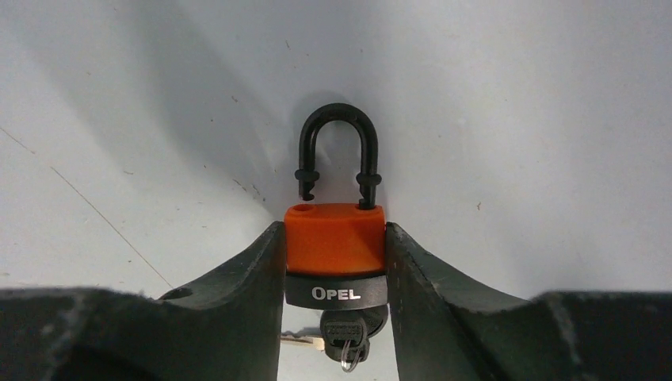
Work out whether the spot at (409, 41) or the spot at (444, 252) is the more distant one. Reply in plain English. The spot at (444, 252) lies farther out.
Looking at this photo, what's the depth of the spot at (258, 122)? Reply in plain English. I'd estimate 143 mm.
Estimate, in the real 3D scene, the distance from the spot at (130, 254) to the spot at (161, 86). Reply in plain English. It comes to 87 mm.
Work out how far the spot at (305, 98) is from the camera's viewpoint. Reply in plain English. About 139 mm.
How far away from the viewer does the spot at (161, 86) sit? Reply in plain English. I'd estimate 140 mm.
